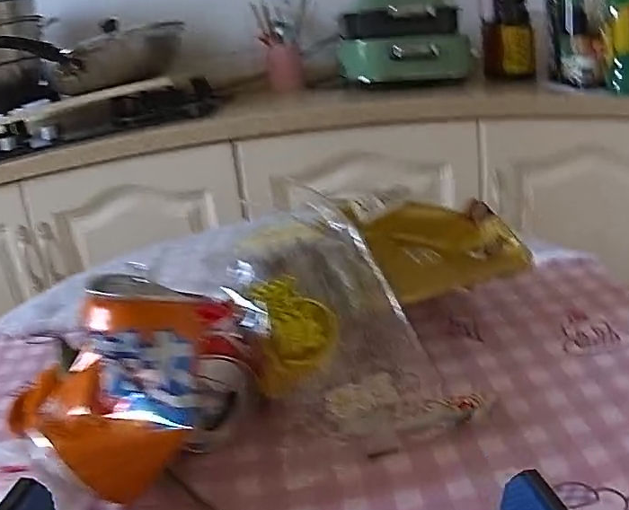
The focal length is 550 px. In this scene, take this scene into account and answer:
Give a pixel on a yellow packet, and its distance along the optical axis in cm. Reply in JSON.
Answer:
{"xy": [438, 255], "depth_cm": 35.0}

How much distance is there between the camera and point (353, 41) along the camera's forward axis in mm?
996

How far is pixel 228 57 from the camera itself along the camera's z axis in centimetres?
135.8

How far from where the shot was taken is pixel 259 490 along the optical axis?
24.1 centimetres

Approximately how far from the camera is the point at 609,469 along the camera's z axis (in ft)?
0.734

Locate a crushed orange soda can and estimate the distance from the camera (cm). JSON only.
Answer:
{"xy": [168, 363], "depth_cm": 22.1}

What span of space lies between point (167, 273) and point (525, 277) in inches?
12.34

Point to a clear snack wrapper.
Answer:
(348, 345)

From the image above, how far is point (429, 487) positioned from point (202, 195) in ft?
2.497

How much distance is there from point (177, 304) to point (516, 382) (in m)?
0.191

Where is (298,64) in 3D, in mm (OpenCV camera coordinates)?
(-32, -448, 1248)

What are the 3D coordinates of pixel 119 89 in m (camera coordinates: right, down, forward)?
(-0.362, -0.322, 0.977)

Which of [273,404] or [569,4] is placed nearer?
[273,404]

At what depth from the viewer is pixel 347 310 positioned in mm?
286

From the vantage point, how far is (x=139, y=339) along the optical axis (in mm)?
226

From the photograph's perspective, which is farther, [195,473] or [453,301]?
[453,301]

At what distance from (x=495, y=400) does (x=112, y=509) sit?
0.682ft

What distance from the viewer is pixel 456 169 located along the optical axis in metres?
0.904

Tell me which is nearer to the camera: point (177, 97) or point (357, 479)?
point (357, 479)

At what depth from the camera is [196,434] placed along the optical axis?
227mm
